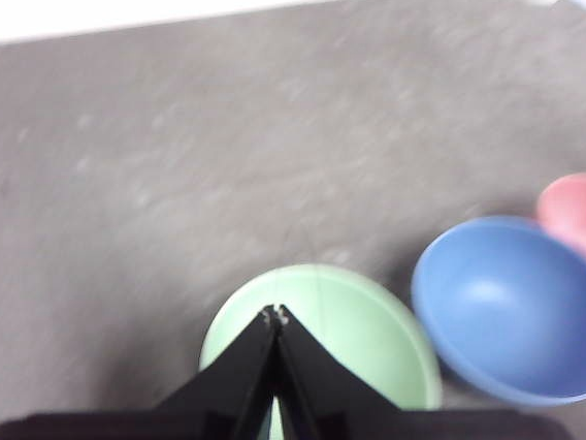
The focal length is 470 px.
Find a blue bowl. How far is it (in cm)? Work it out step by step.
Pixel: (505, 294)
Edges: (505, 217), (505, 399)
Span in the image = 399 - 217 = 182 px
Physical span ≈ 15.5 cm
Distance from the camera = focal length · physical span / span in the image = 470 · 15.5 / 182 = 40.0 cm
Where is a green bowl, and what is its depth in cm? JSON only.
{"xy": [351, 313], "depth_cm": 36.3}
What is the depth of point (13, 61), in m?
0.633
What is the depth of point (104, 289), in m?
0.419
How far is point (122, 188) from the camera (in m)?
0.501
